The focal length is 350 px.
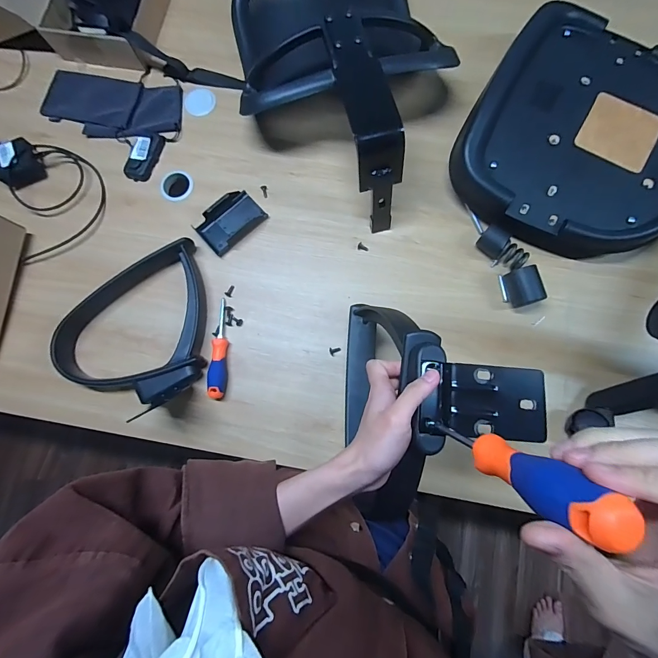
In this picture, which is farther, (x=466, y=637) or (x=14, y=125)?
(x=14, y=125)

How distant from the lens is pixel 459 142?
2.085ft

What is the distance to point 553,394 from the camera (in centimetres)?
62.0

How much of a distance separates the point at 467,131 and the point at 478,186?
3.81 inches

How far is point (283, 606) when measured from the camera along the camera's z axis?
0.247 metres

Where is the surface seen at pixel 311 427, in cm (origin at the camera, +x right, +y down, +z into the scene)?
(-3.0, 17.7, 62.9)

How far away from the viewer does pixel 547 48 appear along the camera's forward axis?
63.7 cm

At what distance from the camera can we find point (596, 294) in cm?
63.9

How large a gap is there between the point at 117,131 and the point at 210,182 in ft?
0.800

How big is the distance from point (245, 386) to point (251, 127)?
552 millimetres

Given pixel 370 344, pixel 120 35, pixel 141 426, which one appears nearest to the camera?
pixel 370 344

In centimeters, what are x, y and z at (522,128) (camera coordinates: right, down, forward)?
(35.2, -36.5, 62.1)

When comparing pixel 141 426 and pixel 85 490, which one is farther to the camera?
pixel 141 426

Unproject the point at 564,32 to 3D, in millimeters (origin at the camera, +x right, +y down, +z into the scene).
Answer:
(458, -577, 658)

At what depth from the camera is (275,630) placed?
23.1 cm

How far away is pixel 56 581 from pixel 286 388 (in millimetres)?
442

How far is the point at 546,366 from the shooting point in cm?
62.6

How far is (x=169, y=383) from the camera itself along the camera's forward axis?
0.614 meters

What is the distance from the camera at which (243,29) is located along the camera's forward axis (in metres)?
0.740

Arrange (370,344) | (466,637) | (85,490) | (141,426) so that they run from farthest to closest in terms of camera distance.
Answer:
(141,426) > (370,344) > (466,637) > (85,490)

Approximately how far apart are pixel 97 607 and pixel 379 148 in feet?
1.955

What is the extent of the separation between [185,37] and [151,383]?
797 mm
